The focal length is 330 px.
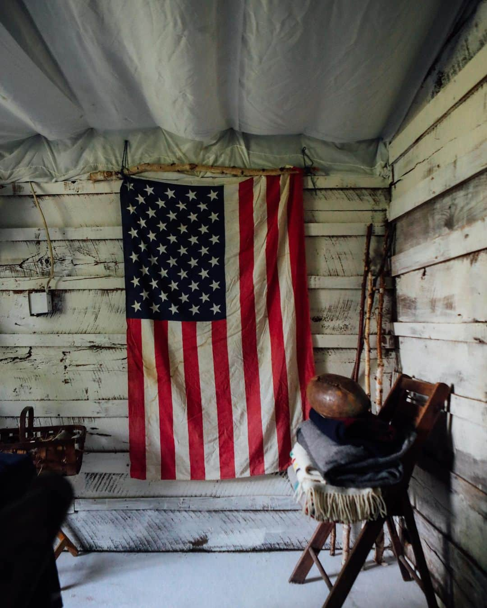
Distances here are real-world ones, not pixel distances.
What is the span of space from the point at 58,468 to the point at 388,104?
2.51 meters

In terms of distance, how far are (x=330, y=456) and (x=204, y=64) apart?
5.40 ft

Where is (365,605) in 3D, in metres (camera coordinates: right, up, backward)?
(0.56, -1.37, -1.50)

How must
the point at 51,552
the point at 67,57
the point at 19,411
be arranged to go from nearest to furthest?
the point at 51,552 → the point at 67,57 → the point at 19,411

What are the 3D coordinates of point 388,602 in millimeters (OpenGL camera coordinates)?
(659, -1365, -1501)

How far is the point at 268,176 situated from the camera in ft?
6.56

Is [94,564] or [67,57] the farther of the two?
[94,564]

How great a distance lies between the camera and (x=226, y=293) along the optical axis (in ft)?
6.47

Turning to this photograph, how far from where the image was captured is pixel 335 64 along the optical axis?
142cm

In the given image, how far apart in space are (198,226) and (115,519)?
1784 mm

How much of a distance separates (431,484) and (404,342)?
715 mm

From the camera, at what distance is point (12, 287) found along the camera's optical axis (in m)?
2.02

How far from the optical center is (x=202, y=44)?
130 centimetres

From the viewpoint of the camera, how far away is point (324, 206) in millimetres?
2047

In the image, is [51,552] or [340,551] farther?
[340,551]

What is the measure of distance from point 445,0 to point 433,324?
132 cm

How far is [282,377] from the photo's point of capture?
1.93 m

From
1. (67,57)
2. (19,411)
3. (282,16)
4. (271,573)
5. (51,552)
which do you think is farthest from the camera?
(19,411)

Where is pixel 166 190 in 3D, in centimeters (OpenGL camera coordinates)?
(-46, 68, -198)

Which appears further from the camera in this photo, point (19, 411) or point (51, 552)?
point (19, 411)

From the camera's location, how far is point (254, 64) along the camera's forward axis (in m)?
1.41

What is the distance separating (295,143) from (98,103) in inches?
44.4

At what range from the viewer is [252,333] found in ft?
6.45
